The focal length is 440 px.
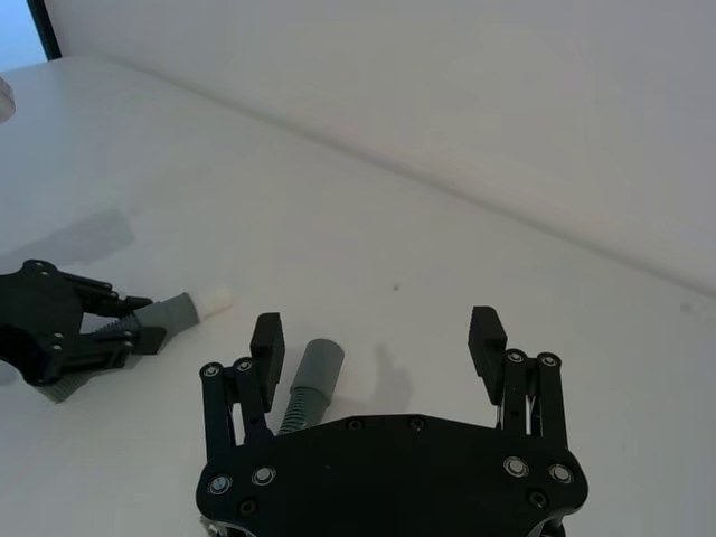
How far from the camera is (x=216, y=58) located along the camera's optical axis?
53.2cm

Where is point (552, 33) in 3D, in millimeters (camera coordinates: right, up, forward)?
(147, 180, 333)

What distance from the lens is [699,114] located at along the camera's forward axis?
0.317 meters

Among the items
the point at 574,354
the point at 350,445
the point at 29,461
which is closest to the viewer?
the point at 350,445

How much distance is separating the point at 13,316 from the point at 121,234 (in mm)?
147

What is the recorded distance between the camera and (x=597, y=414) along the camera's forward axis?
30.7 centimetres

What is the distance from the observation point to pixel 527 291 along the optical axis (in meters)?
0.377

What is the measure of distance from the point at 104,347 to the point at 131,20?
0.502 metres

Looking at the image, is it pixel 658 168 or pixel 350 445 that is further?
pixel 658 168

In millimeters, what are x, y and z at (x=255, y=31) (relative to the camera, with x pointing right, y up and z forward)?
(-114, 258, 476)

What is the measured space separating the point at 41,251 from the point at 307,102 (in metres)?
0.303

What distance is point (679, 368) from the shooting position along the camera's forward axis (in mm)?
336

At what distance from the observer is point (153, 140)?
1.568 ft

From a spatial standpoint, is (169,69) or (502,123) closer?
(502,123)

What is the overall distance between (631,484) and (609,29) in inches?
12.29

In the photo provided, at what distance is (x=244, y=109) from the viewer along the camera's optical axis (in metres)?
0.560

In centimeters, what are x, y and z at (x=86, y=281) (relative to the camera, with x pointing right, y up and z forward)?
(-18.6, -0.9, 29.6)

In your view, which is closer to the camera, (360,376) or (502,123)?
(360,376)

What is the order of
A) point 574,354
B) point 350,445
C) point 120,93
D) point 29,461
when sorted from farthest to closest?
point 120,93 > point 574,354 > point 29,461 > point 350,445

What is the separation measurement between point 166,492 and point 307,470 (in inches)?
7.74

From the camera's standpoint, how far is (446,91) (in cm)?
40.6

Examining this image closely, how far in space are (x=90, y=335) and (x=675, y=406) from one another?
39.8 cm

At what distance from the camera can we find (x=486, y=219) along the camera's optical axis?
43.5 centimetres
